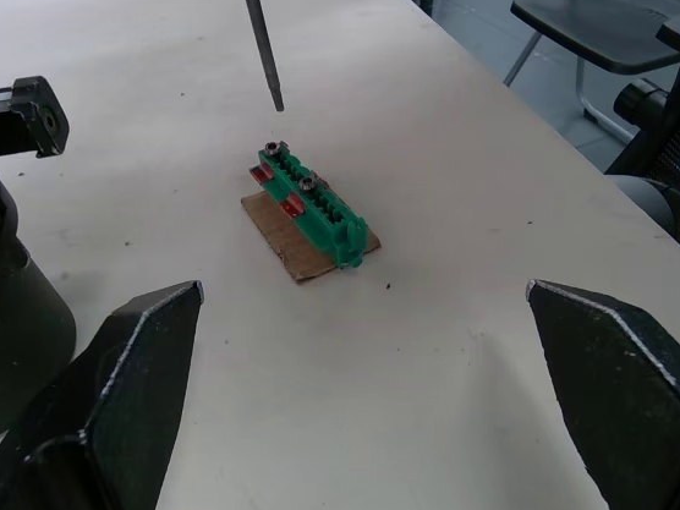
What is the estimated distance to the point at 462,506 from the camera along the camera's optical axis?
0.311 feet

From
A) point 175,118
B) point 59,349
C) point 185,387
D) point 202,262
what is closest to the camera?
point 185,387

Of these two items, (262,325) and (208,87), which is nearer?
(262,325)

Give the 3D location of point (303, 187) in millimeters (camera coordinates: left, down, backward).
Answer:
(10, -19, -136)

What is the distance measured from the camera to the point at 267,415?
10.9 cm

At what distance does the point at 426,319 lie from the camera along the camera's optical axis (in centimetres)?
12.5

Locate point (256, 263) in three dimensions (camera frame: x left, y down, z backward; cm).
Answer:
(2.4, 0.3, -14.0)

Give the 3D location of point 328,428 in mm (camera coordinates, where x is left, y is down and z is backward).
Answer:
(3, 39, -106)

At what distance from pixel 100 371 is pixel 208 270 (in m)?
0.08

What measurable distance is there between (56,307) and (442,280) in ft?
0.32

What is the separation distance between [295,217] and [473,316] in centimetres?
5.6

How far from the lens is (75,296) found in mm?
133

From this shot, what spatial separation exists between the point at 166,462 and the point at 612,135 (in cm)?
140.4

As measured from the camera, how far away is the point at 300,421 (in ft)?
0.35

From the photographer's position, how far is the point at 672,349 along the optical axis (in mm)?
68

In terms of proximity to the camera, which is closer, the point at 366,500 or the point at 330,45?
the point at 366,500

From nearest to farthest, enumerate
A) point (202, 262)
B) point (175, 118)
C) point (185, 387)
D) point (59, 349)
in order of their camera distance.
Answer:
point (185, 387) → point (59, 349) → point (202, 262) → point (175, 118)

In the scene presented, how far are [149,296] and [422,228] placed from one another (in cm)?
8.6

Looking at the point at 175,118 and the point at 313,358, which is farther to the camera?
the point at 175,118

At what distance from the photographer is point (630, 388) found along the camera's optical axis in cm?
6.9

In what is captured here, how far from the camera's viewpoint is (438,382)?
0.371ft

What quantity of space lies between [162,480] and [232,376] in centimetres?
4.3

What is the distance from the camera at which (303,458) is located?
10.2 cm
